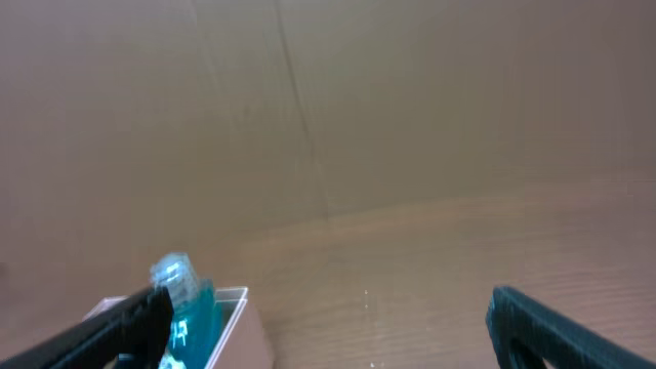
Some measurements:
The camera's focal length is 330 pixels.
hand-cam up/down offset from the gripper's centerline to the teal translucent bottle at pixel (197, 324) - 15 cm down
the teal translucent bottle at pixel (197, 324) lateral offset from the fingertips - 11 cm left
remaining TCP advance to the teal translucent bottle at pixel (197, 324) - 13 cm
